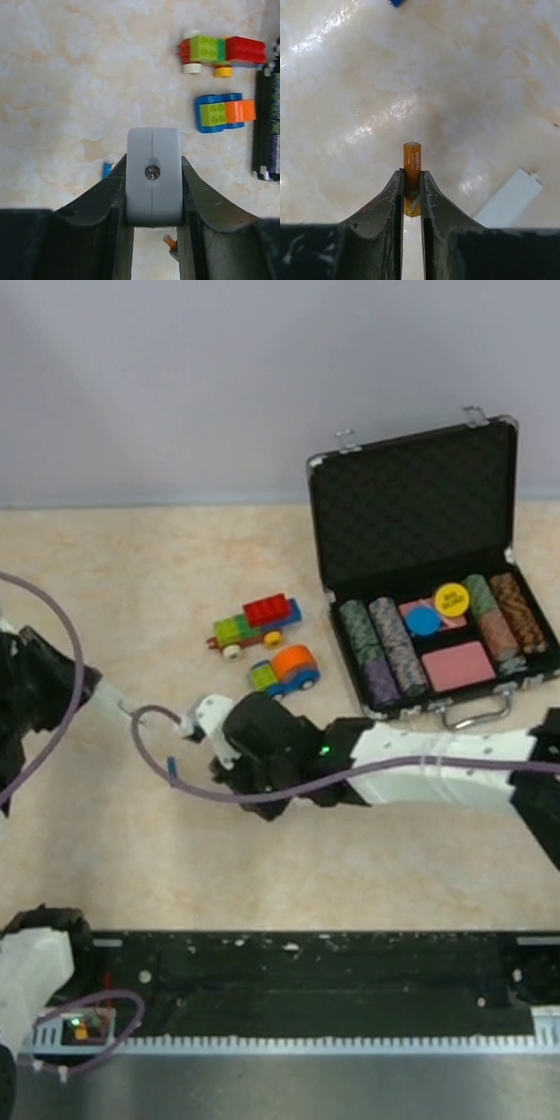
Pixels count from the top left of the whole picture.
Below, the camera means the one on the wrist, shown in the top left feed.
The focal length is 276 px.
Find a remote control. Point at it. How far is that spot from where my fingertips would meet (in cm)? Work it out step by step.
Where the fingertips would meet: pixel (154, 163), depth ~ 14.9 cm
Remote control: pixel (154, 197), depth ~ 9.3 cm
Forward = object depth - fingertip depth = 9.3 - 14.9 = -5.6 cm
Right of the fingertips ~ 0.0 cm
Down from the fingertips ~ 0.4 cm
Straight-line distance = sqrt(forward**2 + right**2 + down**2) = sqrt((-5.6)**2 + 0.0**2 + 0.4**2) = 5.6 cm
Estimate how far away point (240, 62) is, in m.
0.405
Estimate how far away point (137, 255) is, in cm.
37.4
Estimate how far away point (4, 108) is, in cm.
28.8
